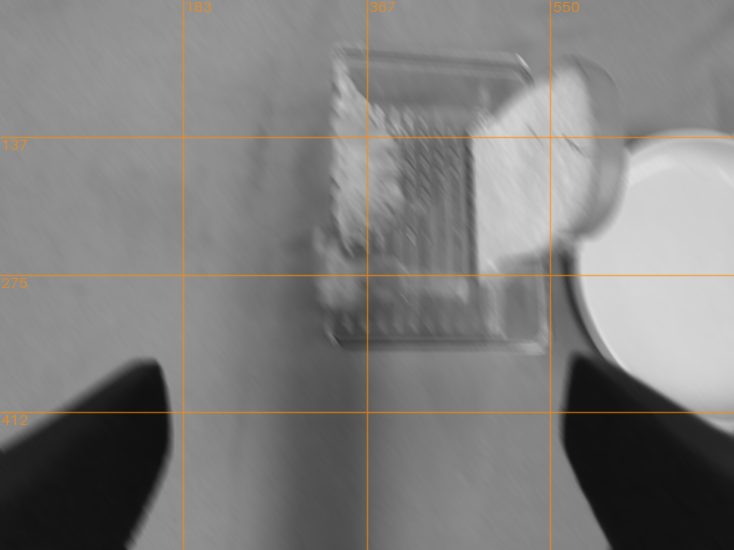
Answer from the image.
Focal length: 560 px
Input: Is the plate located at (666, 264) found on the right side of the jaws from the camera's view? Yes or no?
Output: Yes.
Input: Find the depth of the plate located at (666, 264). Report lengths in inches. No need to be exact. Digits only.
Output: 16
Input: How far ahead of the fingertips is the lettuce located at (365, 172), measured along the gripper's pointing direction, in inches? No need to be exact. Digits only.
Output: 11
